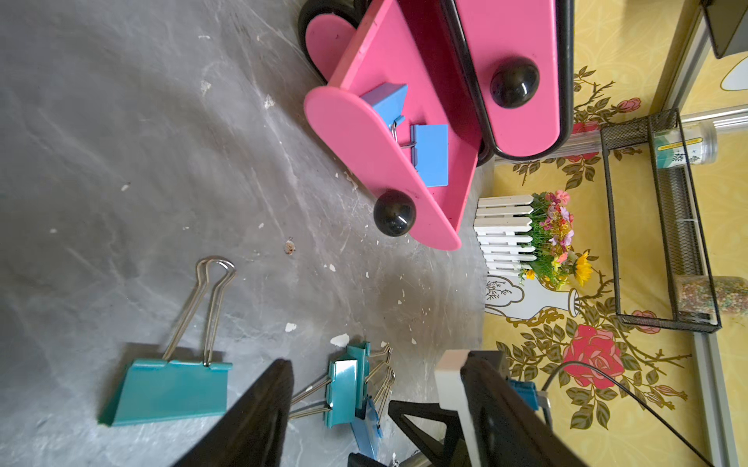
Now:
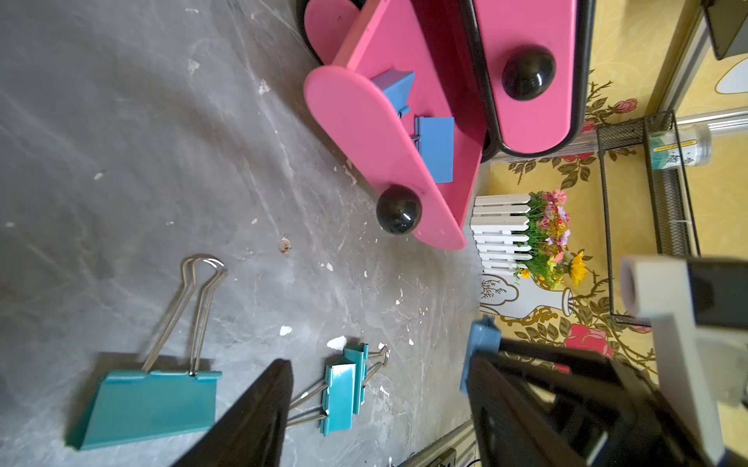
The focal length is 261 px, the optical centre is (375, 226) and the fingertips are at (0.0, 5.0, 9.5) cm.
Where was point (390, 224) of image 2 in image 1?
[387, 227]
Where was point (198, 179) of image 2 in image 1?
[210, 189]
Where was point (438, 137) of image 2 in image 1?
[433, 143]
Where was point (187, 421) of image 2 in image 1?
[202, 406]
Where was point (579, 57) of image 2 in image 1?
[563, 65]
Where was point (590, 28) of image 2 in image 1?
[572, 37]
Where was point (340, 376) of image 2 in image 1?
[343, 372]
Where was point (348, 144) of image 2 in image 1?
[345, 154]
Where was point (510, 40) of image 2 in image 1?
[496, 52]
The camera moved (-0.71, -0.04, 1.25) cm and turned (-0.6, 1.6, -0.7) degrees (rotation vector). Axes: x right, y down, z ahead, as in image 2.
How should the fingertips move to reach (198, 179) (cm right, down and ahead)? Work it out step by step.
Match in image 1: (210, 189)
Lens distortion: small
Without the rotation = (210, 189) rotated by (0.6, -1.6, 0.7) degrees = (200, 183)
Shift in y = 183 - 179 = 4 px, too small to triangulate
Estimated depth ≈ 14.7 cm
Right of the camera ≈ -10.0 cm
Down from the camera ≈ -2.5 cm
From the fingertips = (right, down, depth) - fingertips = (-10.0, -2.5, 14.7) - (0.0, 5.0, 9.5) = (-10.0, -7.5, 5.2) cm
Between the fingers? no
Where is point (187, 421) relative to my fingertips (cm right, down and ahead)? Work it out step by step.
Match in image 1: (202, 406)
Lens distortion: small
Without the rotation = (202, 406) rotated by (0.6, -1.6, 0.7) degrees = (190, 403)
Shift in y = 403 - 421 = -18 px
Pixels from centre = 403 - 226 = 177 px
Depth = (focal length × move down - pixels from centre × move ahead) / shift = (261 × (-0.04) - 177 × 1.25) / (-18) = (-10.44 - 221.25) / (-18) = -231.69 / (-18) = 12.9 cm
Right of the camera ≈ -9.3 cm
Down from the camera ≈ 9.1 cm
From the fingertips = (right, down, depth) - fingertips = (-9.3, 9.1, 12.9) - (0.0, 5.0, 9.5) = (-9.3, 4.1, 3.4) cm
Between the fingers? no
